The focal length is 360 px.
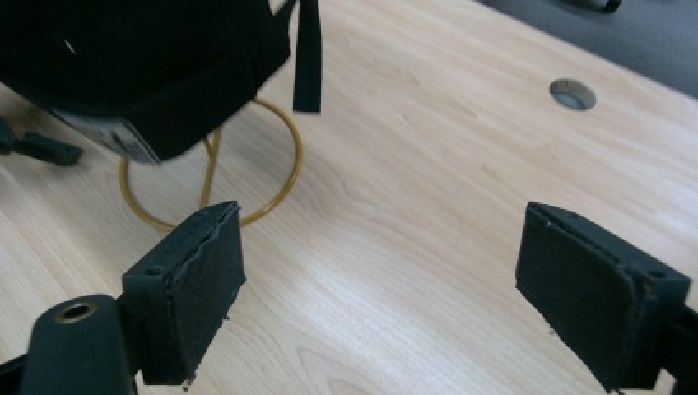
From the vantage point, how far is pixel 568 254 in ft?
0.254

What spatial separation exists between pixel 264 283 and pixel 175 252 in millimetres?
201

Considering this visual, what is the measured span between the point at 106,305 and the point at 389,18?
0.466 m

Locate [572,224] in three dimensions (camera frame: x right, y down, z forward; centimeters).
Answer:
(5.0, 0.6, 7.9)

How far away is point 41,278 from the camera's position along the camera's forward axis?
258mm

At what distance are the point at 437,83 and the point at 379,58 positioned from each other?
7.2 centimetres

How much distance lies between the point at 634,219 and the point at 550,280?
11.76 inches

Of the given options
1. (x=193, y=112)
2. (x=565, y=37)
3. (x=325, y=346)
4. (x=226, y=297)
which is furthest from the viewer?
(x=565, y=37)

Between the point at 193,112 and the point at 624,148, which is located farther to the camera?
the point at 624,148

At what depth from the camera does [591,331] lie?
7.2cm

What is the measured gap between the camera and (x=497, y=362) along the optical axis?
0.241 m

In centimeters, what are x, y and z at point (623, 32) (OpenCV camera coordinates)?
(116.2, -70.2, 149.4)

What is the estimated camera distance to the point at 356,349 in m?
0.242

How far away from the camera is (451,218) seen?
0.980 feet

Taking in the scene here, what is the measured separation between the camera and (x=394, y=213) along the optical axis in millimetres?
299

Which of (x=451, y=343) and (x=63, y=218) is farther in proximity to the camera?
(x=63, y=218)

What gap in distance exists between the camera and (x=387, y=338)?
0.809 ft

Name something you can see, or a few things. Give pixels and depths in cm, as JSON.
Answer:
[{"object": "strap", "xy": [308, 56], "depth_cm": 21.0}]
